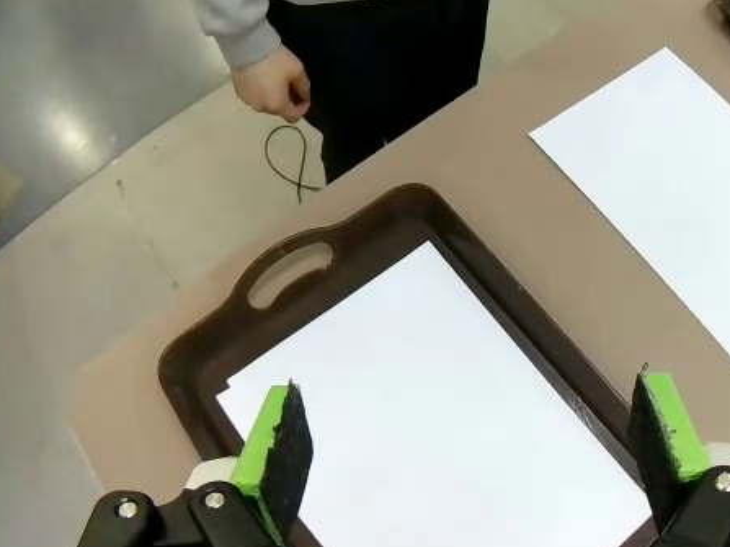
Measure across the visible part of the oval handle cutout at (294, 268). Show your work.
True size ~ 8.7 cm
Opposite edges: (248, 301), (328, 245)
Size in the image = sqrt((328 - 248)**2 + (301 - 245)**2) = 98 px
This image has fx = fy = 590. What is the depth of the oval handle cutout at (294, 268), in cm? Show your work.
Distance = focal length * true size / size in the image = 590 * 8.7 / 98 = 52.4 cm
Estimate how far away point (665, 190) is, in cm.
54.1
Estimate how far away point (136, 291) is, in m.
1.449
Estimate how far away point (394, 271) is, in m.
0.502
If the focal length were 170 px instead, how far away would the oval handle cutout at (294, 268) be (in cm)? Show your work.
Distance = focal length * true size / size in the image = 170 * 8.7 / 98 = 15.1 cm
